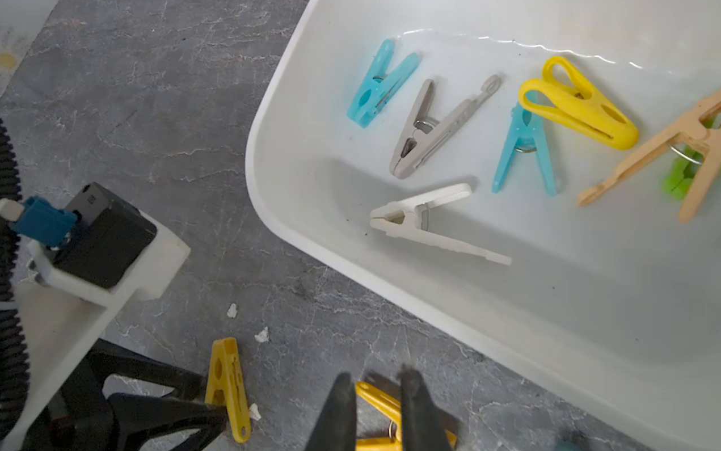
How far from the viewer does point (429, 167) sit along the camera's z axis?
8.83 inches

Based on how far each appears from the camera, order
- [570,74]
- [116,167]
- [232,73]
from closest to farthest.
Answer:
1. [570,74]
2. [232,73]
3. [116,167]

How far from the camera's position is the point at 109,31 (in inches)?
15.96

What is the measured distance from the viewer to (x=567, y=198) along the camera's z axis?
0.19 meters

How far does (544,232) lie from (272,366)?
0.17 meters

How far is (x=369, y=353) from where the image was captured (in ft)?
0.73

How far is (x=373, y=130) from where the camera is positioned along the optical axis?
0.801 feet

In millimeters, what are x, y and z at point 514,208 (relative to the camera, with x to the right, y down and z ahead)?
(82, -9, 201)

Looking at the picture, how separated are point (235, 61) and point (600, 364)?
1.030 feet

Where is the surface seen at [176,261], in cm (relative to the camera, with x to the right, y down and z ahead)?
(-8.5, 1.5, 18.3)

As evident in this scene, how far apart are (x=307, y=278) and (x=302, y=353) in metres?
0.04

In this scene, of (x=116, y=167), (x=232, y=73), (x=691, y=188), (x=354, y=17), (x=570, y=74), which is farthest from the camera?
(x=116, y=167)

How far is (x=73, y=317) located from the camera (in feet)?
0.54

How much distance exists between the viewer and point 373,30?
0.24 meters

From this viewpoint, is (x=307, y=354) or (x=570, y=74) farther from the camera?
(x=307, y=354)

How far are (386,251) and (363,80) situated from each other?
103 mm

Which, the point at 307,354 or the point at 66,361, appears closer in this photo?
the point at 66,361

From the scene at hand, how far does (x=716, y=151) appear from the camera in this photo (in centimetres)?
15.2

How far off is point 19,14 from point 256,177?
53.1 centimetres

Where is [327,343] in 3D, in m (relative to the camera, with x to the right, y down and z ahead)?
(-0.019, 0.063, 0.235)

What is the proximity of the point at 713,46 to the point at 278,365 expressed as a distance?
0.27 meters

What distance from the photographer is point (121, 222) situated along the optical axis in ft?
0.52
